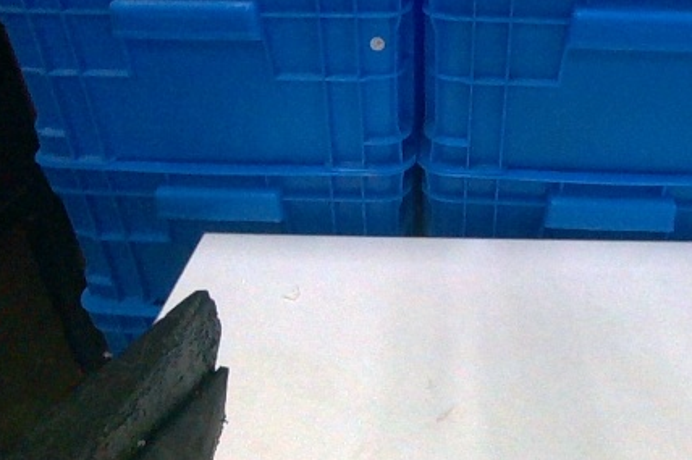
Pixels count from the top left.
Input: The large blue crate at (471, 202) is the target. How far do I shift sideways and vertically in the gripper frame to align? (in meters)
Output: To line the gripper up with the large blue crate at (471, 202) in its own frame, it should move 0.022 metres to the right and 0.228 metres down.
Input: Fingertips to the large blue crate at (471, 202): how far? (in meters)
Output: About 0.439 metres from the large blue crate at (471, 202).
